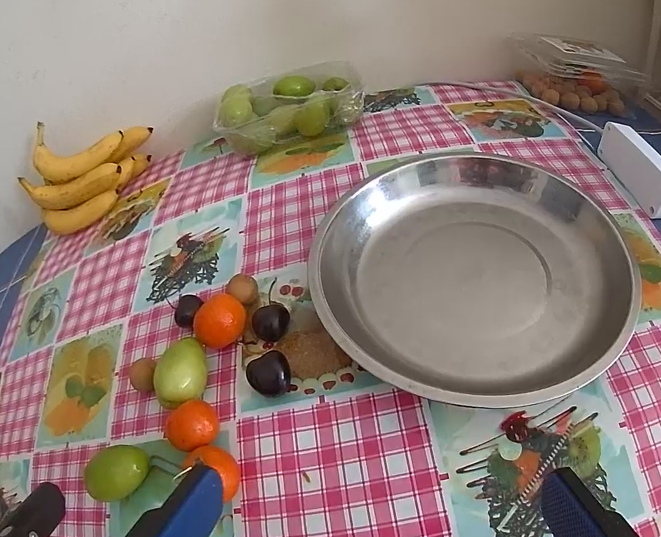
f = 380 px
Query: Determine whether the round steel dish near (471, 278) is positioned farther from the camera than pixel (142, 72).
a: Yes b: No
Result: b
Query: Which is nearer in depth, pixel (166, 458) or pixel (192, 147)?
a: pixel (166, 458) b: pixel (192, 147)
Result: a
Query: Tell me which of pixel (249, 78) and pixel (572, 398) is more distant from the lens.
a: pixel (572, 398) b: pixel (249, 78)
Result: b
Query: What's the distance from my viewpoint to pixel (351, 80)?
a: 19.1 inches b: 70.6 inches c: 135.8 inches d: 36.7 inches
Result: a
Query: What distance separates pixel (431, 275) from the camera?
a: 28.0 inches b: 17.6 inches c: 6.9 inches d: 11.0 inches
Result: d
Query: What's the straight distance from pixel (142, 72) over to the round steel dish near (471, 278)?
a: 2.3 inches b: 10.2 inches c: 4.9 inches d: 21.3 inches
Result: d
